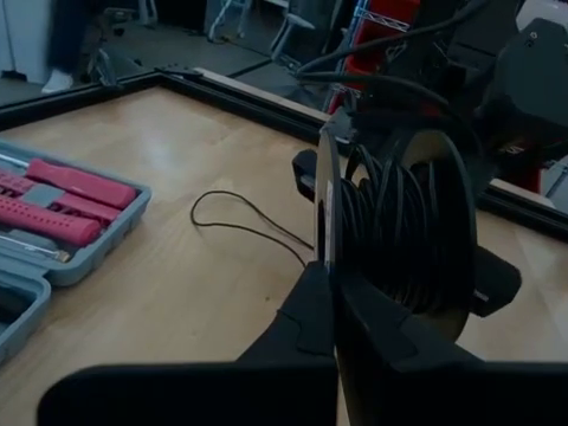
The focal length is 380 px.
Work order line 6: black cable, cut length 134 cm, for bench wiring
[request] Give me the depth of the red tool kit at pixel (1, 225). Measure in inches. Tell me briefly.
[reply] Roughly 11.1 inches from the viewpoint.
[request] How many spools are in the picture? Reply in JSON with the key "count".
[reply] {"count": 1}
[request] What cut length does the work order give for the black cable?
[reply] The work order gives a cut length of 134 cm.
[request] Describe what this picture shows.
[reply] A dark gripper is at a spool wound with black cord over a light wooden table, with an open grey case of red-handled tools off to the left.
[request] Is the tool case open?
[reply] Yes, it is open.
